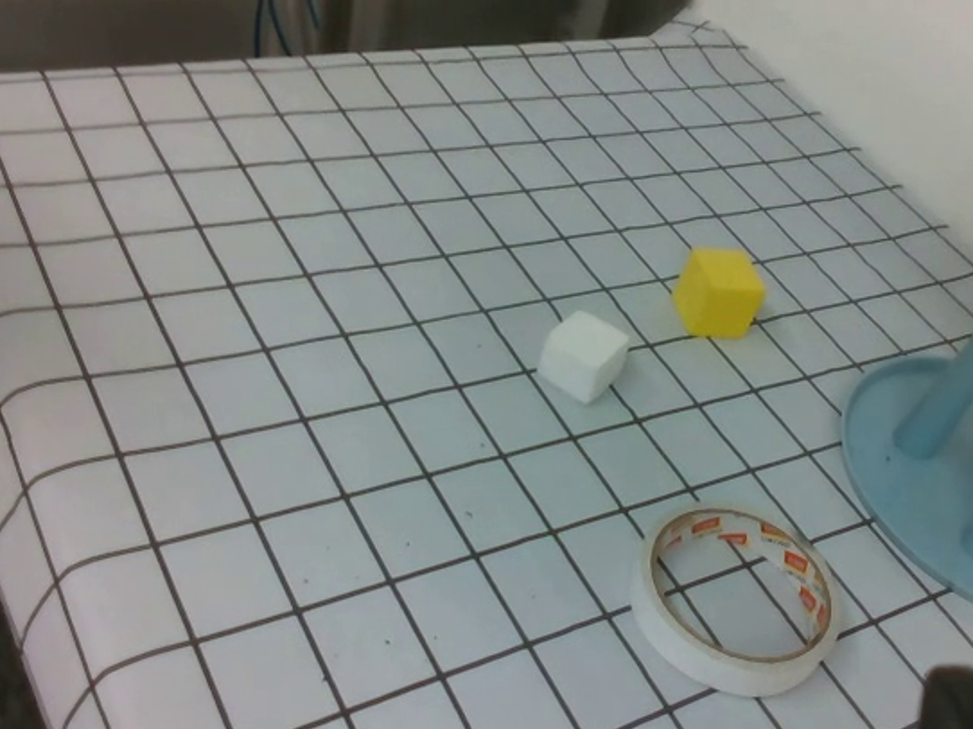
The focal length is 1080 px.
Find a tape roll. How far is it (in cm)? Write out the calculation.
Location: (718, 668)
Endpoints: (643, 546), (826, 655)
Apparent span = sqrt((826 - 643)^2 + (655 - 546)^2) = 213 px
Real span: about 8.6 cm
Depth = focal length * real span / apparent span = 1080 * 8.6 / 213 = 43.6 cm
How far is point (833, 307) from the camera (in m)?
0.649
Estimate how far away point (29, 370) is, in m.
0.467
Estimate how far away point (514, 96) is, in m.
0.723
